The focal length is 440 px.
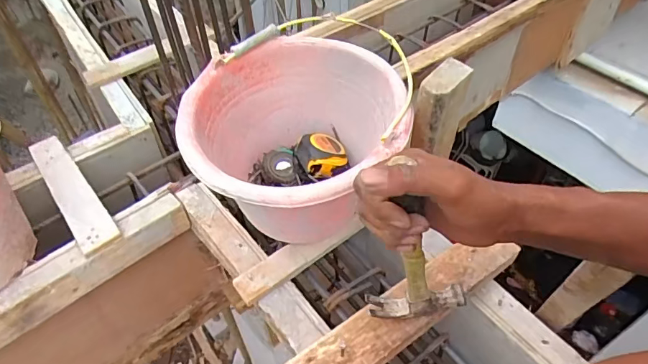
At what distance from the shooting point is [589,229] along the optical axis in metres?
0.329

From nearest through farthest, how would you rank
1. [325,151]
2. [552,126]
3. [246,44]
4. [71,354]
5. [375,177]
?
[375,177]
[246,44]
[325,151]
[71,354]
[552,126]

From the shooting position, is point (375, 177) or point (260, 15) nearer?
point (375, 177)

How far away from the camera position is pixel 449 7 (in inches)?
50.53

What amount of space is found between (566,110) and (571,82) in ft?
0.328

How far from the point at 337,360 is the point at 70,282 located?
399 millimetres

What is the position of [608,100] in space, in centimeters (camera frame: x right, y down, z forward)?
(99.6, -28.7, 156.1)

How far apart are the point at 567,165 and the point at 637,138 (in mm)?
483

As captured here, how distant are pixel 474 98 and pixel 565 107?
1.737ft

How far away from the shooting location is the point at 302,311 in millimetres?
606

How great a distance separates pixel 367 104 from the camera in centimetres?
65.3

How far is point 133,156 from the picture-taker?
0.835m

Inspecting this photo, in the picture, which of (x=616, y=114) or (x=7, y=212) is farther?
(x=616, y=114)

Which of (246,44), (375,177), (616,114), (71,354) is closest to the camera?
(375,177)

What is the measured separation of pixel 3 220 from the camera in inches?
22.75

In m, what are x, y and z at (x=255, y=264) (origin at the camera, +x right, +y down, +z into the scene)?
(-0.100, 0.120, 0.646)

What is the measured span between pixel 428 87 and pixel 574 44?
1411mm

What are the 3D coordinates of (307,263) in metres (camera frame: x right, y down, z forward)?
(-0.024, 0.118, 0.642)

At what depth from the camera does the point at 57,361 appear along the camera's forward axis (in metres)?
0.775

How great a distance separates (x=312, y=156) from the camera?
65.4 cm

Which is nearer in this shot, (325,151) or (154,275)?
(325,151)

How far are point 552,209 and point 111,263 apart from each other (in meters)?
0.591

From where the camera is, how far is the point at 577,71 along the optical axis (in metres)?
1.606
